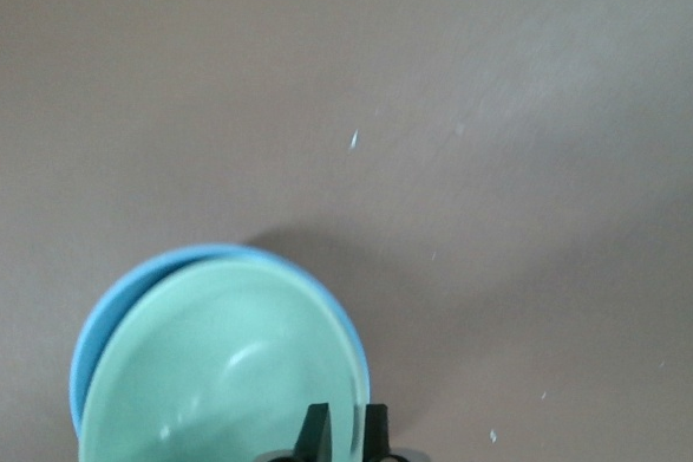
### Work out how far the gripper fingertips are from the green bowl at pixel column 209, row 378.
9.9 centimetres

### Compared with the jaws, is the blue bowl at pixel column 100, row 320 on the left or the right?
left

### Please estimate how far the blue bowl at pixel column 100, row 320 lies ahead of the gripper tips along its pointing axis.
4.6 centimetres

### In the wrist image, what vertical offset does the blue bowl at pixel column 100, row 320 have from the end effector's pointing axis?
up by 2.9 centimetres

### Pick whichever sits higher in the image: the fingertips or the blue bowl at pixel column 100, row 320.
the blue bowl at pixel column 100, row 320

